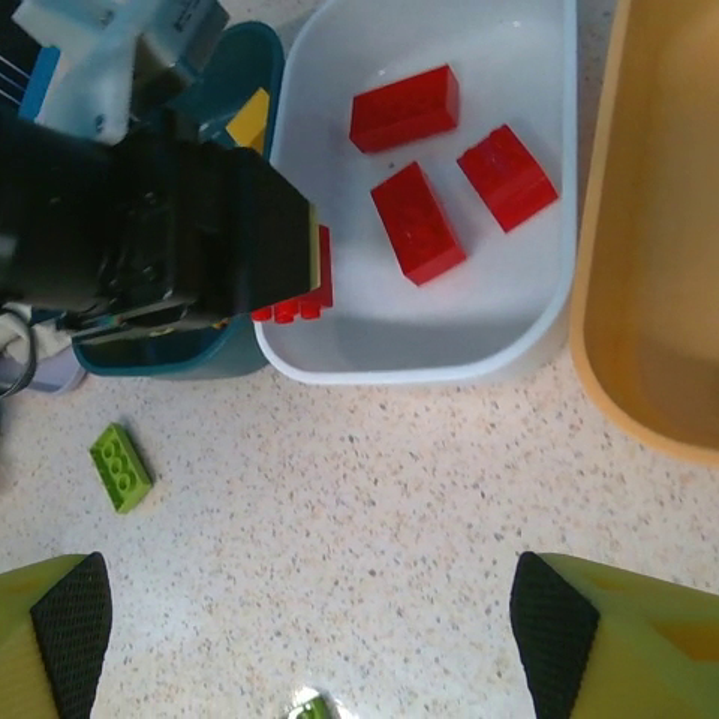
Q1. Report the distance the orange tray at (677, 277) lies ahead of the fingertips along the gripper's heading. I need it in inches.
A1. Looks like 7.4 inches.

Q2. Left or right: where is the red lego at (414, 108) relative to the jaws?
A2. Should be right.

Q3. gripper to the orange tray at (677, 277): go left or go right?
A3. Pretty sure it's right.

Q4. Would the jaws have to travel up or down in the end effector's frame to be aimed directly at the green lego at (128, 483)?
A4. It's down in the gripper's frame.

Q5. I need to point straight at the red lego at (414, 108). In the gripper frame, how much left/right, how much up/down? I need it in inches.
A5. Go 2.5 inches to the right and 2.2 inches up.

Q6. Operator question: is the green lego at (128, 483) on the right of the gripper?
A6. No.

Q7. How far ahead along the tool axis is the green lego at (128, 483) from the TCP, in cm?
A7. Estimated 27.5 centimeters.

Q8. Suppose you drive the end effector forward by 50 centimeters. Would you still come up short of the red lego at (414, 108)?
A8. No.

